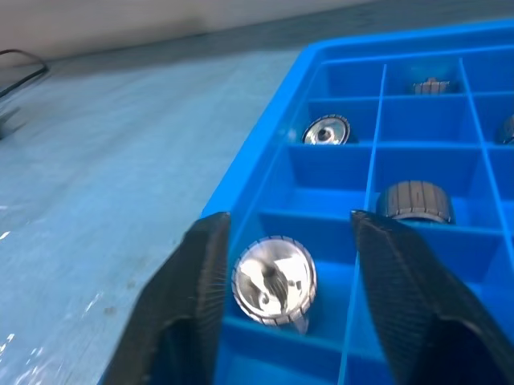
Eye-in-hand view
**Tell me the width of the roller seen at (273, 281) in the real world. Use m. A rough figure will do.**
0.04 metres.

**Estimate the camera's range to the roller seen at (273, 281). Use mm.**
135 millimetres.

